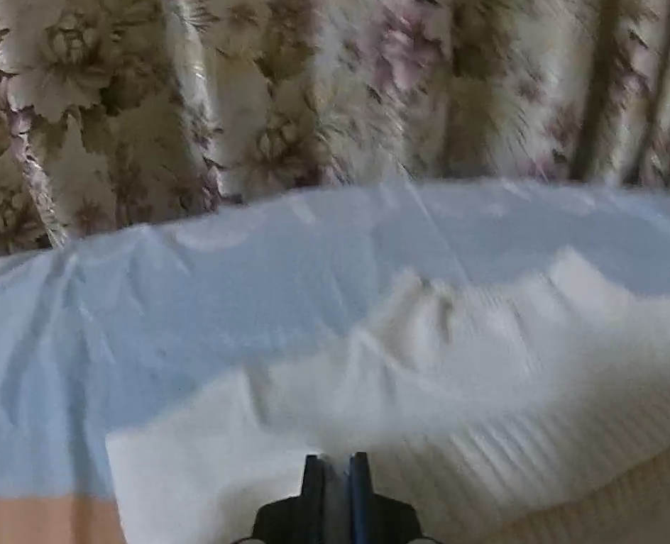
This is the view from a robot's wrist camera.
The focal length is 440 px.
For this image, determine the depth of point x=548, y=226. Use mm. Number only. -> 331
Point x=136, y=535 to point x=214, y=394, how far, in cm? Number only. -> 7.9
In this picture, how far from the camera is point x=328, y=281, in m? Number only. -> 0.279
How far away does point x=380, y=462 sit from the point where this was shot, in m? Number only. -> 0.161
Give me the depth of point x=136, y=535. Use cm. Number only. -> 13.4
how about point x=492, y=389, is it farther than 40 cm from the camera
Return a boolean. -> False
